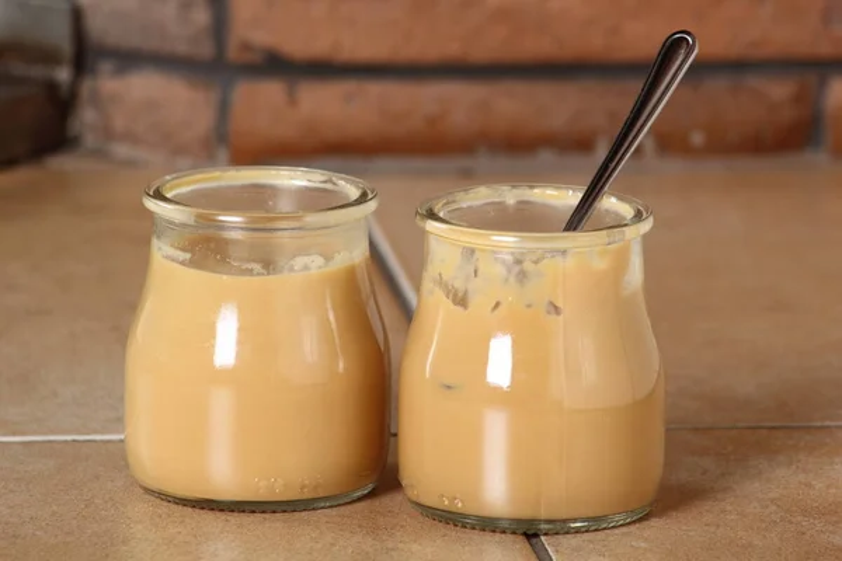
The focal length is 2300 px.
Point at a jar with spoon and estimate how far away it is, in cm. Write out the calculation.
Pixel: (538, 348)
Opposite edges: (500, 529), (677, 32)
Size in the image = √((677 − 500)² + (529 − 32)²) = 528 px
Real size ≈ 13.0 cm
Distance from the camera = focal length × real size ÷ size in the image = 2300 × 13.0 ÷ 528 = 56.6 cm
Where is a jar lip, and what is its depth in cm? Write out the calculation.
Pixel: (258, 219)
Opposite edges: (143, 197), (376, 199)
Size in the image = √((376 − 143)² + (199 − 197)²) = 233 px
Real size ≈ 6.0 cm
Distance from the camera = focal length × real size ÷ size in the image = 2300 × 6.0 ÷ 233 = 59.2 cm
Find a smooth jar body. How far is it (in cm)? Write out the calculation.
Pixel: (257, 370)
Opposite edges: (251, 508), (263, 233)
Size in the image = √((263 − 251)² + (508 − 233)²) = 275 px
Real size ≈ 6.9 cm
Distance from the camera = focal length × real size ÷ size in the image = 2300 × 6.9 ÷ 275 = 57.7 cm
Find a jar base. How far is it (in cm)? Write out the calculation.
Pixel: (531, 523)
Opposite edges: (413, 507), (643, 515)
Size in the image = √((643 − 413)² + (515 − 507)²) = 230 px
Real size ≈ 5.7 cm
Distance from the camera = focal length × real size ÷ size in the image = 2300 × 5.7 ÷ 230 = 57.0 cm
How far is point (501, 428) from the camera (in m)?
0.561
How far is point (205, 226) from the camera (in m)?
0.576
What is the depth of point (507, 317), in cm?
55.9
